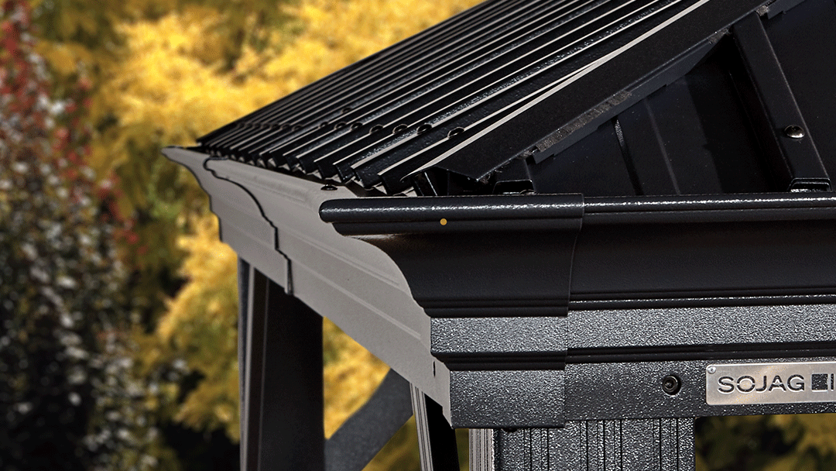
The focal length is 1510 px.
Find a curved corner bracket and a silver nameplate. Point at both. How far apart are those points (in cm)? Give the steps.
Curved corner bracket: at (238, 216), depth: about 163.4 cm
Silver nameplate: at (779, 383), depth: about 89.1 cm
Offset in the image plane: about 44.4 cm
Depth offset = 163.4 - 89.1 = 74.3 cm
Total distance = sqrt(offset in the image plane^2 + depth offset^2) = sqrt(44.4^2 + 74.3^2) = 86.6 cm
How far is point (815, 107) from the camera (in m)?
0.929
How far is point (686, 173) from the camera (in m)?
0.892
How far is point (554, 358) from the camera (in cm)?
87.4
